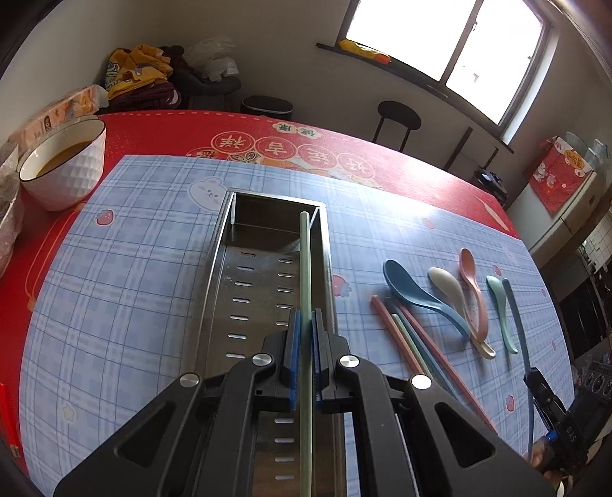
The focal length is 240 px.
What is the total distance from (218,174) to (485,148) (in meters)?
1.725

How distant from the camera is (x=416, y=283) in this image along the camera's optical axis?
253 mm

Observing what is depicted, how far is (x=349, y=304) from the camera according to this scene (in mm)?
213

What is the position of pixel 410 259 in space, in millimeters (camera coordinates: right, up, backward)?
(134, -6, -275)

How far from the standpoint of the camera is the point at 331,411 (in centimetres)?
6.7

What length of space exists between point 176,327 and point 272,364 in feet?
0.390

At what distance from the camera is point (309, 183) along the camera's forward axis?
0.314 meters

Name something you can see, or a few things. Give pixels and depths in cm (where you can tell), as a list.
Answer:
- steel utensil tray [245, 291]: 19.4 cm
- blue spoon [417, 294]: 22.9 cm
- green spoon [501, 306]: 25.9 cm
- blue checked mat [126, 268]: 17.1 cm
- cream spoon [455, 302]: 23.5 cm
- white bowl [65, 168]

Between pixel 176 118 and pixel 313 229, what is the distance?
0.384 meters

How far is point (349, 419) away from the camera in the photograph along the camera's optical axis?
147 millimetres

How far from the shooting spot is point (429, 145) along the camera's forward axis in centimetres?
117.1

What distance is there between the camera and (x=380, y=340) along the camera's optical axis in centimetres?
19.6

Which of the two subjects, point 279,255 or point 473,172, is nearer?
point 279,255

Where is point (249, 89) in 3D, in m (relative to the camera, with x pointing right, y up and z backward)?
(-0.261, 0.781, -0.899)

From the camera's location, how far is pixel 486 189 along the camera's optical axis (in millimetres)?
1016

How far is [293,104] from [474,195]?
0.901 m

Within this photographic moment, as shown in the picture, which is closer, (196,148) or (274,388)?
(274,388)

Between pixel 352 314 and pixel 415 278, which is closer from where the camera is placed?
pixel 352 314
